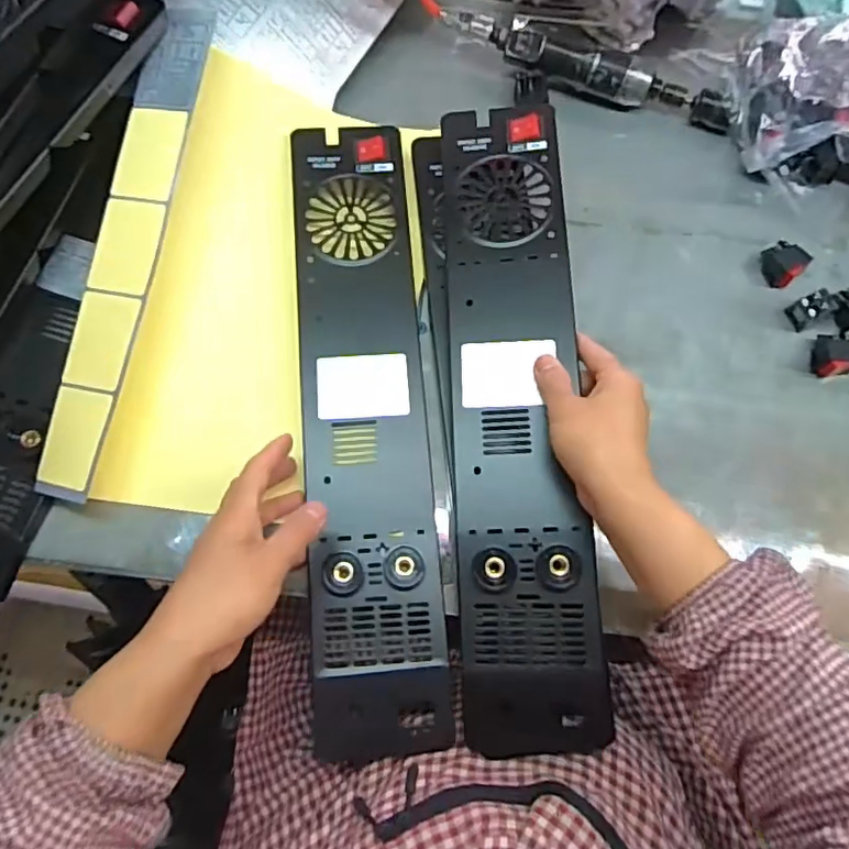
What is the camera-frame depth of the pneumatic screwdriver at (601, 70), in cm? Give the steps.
Opposite edges: (437, 15), (729, 122)
True size across the line of sight ≈ 29.6 cm
Apparent size = √((729 − 437)² + (122 − 15)²) = 311 px
Focal length ≈ 630 px
Depth = focal length × true size / apparent size = 630 × 29.6 / 311 = 60.0 cm
